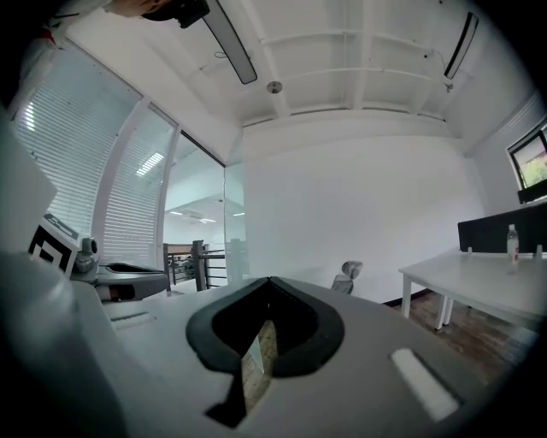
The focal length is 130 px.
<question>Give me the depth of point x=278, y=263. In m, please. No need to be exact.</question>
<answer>1.56 m</answer>
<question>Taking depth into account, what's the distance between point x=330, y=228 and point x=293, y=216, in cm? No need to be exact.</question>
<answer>47 cm</answer>
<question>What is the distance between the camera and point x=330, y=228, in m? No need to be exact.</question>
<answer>1.44 m</answer>
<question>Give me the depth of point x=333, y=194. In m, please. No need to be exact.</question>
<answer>1.49 m</answer>
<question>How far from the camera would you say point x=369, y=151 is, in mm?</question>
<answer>1405 mm</answer>
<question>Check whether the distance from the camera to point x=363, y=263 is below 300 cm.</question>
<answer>yep</answer>
